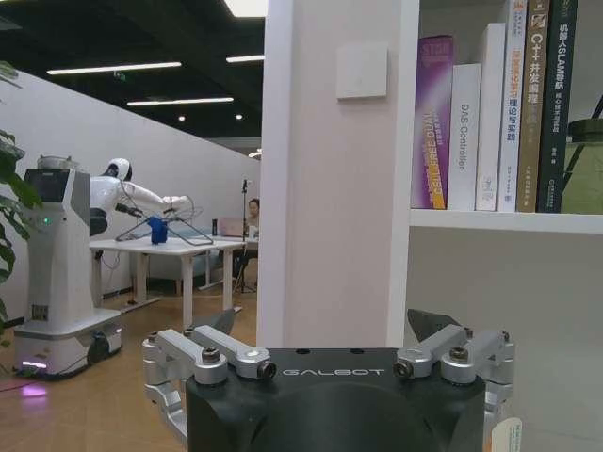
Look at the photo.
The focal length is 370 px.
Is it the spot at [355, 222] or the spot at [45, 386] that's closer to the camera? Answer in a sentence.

The spot at [355, 222] sits closer.

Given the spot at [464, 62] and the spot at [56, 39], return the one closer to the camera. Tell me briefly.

the spot at [464, 62]

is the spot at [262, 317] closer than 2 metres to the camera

yes

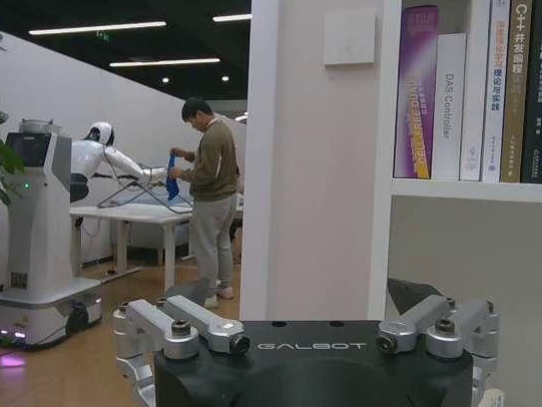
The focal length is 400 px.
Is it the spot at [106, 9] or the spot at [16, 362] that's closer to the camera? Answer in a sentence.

The spot at [16, 362] sits closer.

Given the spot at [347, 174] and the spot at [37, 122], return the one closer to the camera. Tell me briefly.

the spot at [347, 174]

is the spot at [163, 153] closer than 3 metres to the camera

no

